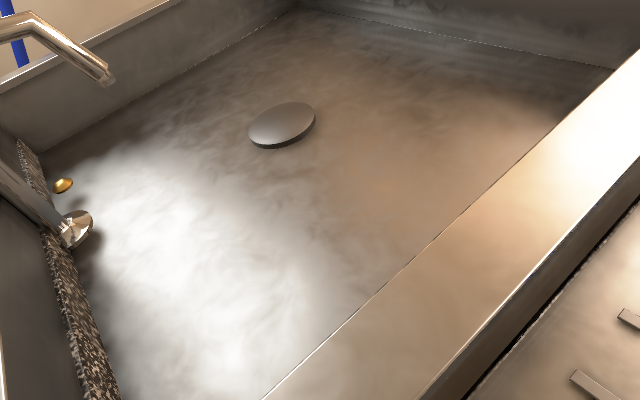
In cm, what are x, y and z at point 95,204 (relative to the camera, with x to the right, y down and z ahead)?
(-46.0, 0.9, 80.4)

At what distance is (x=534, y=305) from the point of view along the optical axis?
1.327ft

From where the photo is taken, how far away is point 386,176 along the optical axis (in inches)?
25.04

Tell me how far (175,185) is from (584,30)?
0.786 meters

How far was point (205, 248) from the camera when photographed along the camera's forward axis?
2.073 ft

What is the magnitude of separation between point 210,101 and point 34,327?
2.205 feet

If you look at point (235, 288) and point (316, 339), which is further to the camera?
point (235, 288)

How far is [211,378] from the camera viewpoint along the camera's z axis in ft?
1.560

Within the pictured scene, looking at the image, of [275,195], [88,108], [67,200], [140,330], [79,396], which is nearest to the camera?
[79,396]

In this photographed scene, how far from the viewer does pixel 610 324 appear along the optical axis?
1.185 feet

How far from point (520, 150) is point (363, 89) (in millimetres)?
357

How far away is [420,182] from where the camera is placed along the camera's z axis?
0.607 meters

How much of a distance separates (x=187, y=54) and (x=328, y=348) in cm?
110.4

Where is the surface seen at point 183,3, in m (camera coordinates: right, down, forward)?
(-0.377, -0.543, 1.085)

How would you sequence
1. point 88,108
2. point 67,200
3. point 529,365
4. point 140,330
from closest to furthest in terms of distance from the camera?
point 529,365, point 140,330, point 67,200, point 88,108

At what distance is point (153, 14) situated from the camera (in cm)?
104.3

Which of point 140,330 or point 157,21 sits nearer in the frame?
point 140,330

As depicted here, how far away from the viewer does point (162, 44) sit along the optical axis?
3.603 feet

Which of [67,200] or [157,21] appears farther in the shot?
[157,21]

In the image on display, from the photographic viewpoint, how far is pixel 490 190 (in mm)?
322

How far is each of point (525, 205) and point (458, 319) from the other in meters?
0.111

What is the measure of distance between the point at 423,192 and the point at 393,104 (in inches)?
9.86

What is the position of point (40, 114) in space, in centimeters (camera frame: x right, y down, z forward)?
(-71.0, -21.7, 99.7)
